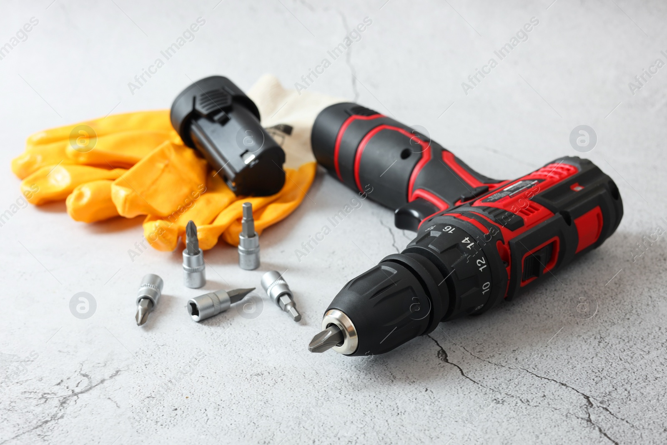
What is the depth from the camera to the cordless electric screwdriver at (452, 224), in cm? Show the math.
Edge pixels: (337, 179), (612, 179)
Physical span across the view ≈ 14.0 cm
Apparent span = 612 - 337 = 275 px
Focal length ≈ 980 px
Depth = focal length · physical span / apparent span = 980 · 14.0 / 275 = 49.9 cm
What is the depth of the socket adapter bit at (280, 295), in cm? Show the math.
Edge pixels: (266, 272), (298, 321)
Physical span across the view ≈ 3.1 cm
Apparent span = √((298 - 266)² + (321 - 272)²) = 59 px
Depth = focal length · physical span / apparent span = 980 · 3.1 / 59 = 51.5 cm
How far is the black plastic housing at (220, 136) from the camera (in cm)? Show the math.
Edge pixels: (184, 89), (282, 187)
Physical span across the view ≈ 8.5 cm
Apparent span = √((282 - 184)² + (187 - 89)²) = 139 px
Depth = focal length · physical span / apparent span = 980 · 8.5 / 139 = 59.9 cm
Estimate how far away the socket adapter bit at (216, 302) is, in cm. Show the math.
Edge pixels: (188, 312), (254, 287)
Physical span across the view ≈ 3.7 cm
Apparent span = √((254 - 188)² + (312 - 287)²) = 71 px
Depth = focal length · physical span / apparent span = 980 · 3.7 / 71 = 51.1 cm
